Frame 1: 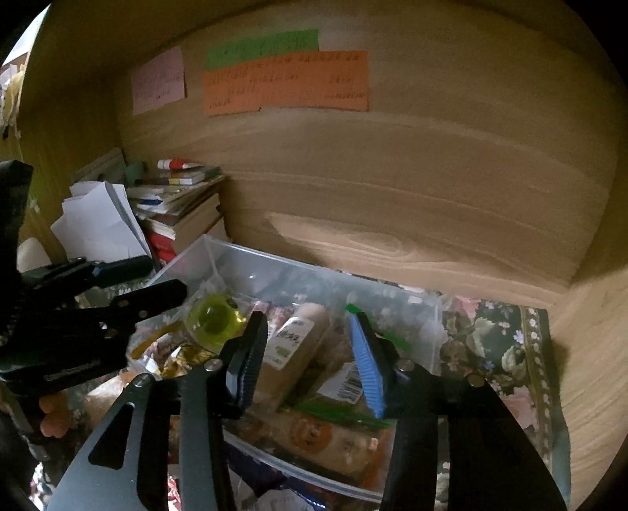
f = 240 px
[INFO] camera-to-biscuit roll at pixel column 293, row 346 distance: 18.1 centimeters
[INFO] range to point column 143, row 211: 24.1 centimeters
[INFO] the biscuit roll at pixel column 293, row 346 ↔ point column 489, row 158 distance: 24.7 centimeters
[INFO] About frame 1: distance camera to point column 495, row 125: 14.7 centimeters
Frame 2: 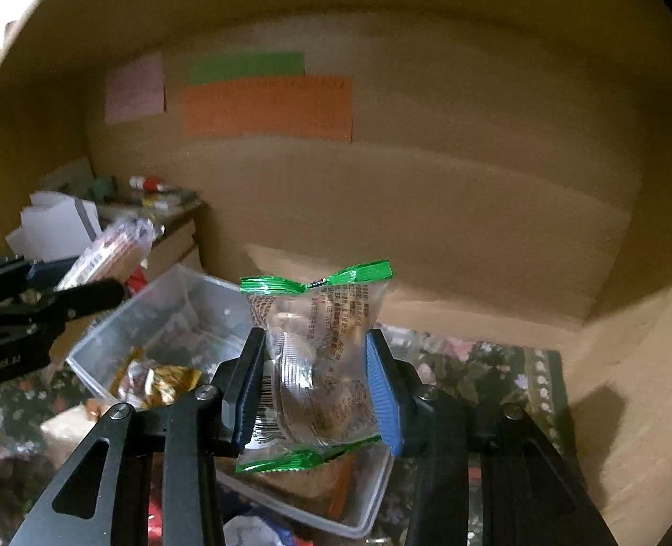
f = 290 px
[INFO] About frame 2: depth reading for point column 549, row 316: 27.5 centimeters
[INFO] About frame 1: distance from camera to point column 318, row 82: 19.1 centimeters
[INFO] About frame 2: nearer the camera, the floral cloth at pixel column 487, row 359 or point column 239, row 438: Point column 239, row 438
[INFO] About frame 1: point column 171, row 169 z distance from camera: 30.1 centimeters
